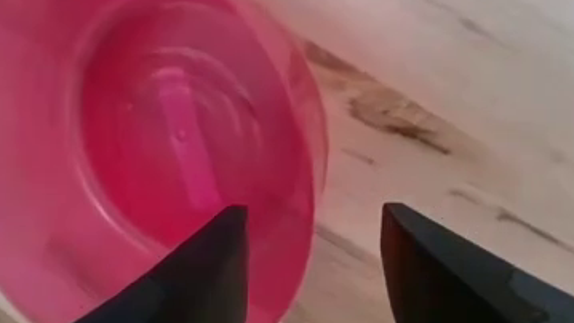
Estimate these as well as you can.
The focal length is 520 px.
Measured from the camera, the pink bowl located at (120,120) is 17.4cm away.
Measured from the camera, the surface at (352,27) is 14.2cm away.
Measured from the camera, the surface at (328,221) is 16.2cm away.
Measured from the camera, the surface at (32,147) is 17.0cm away.
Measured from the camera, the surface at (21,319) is 23.1cm away.
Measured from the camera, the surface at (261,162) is 16.1cm away.
